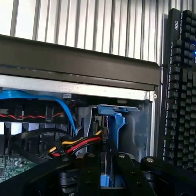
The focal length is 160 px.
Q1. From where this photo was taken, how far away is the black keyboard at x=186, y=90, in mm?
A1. Close to 394 mm.

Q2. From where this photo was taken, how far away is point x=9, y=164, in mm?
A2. Close to 263 mm.

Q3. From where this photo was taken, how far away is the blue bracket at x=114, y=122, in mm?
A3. Close to 213 mm.

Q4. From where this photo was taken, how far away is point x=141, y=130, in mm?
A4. Close to 209 mm.

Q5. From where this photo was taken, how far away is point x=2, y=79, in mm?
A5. Close to 133 mm.

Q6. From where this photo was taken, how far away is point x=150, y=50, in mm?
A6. Close to 405 mm.

